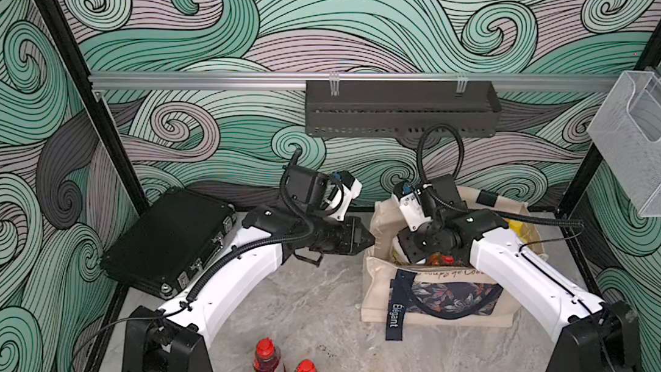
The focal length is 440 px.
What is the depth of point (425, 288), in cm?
90.7
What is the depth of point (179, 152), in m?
1.14
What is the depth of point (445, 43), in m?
0.93
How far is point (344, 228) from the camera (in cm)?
75.8
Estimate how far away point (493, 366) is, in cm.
94.0
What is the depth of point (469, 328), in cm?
99.9
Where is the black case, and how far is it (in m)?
(158, 235), 1.199 m
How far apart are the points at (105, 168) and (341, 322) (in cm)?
68.7
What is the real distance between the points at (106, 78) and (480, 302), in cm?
92.6
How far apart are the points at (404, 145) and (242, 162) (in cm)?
42.5
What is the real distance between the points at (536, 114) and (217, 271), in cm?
87.3
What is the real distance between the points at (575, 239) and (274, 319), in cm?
86.0
